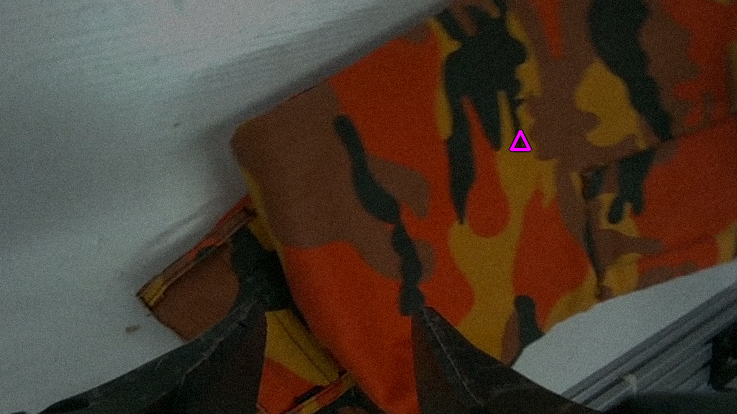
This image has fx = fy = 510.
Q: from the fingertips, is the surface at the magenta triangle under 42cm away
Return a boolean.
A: True
